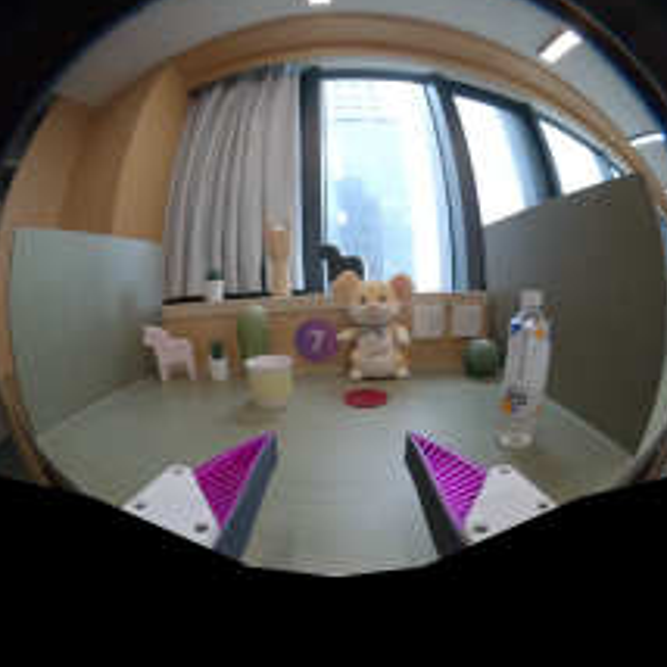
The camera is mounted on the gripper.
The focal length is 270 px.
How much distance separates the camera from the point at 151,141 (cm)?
74.6 cm.
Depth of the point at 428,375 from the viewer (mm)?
648 mm.
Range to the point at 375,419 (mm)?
445 mm.
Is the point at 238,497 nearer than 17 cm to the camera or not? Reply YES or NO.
YES.
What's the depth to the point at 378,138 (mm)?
1213 mm.
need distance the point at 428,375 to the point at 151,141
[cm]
142.2 cm.
